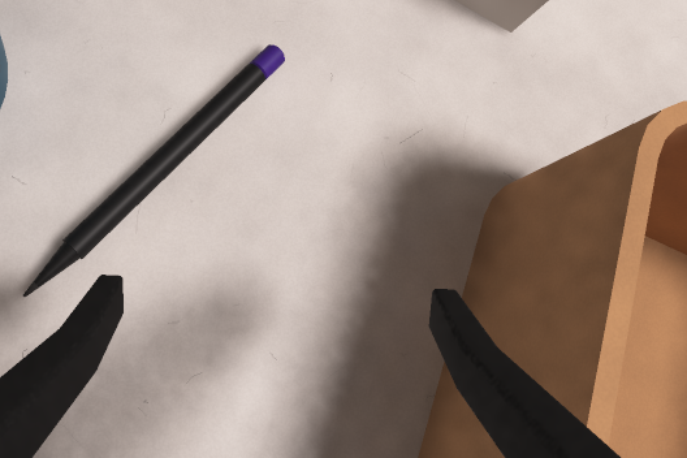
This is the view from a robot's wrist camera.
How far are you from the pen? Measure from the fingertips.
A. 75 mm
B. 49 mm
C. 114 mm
A
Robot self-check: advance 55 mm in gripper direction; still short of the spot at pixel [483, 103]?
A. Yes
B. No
A
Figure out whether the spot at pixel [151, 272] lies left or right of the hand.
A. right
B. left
B
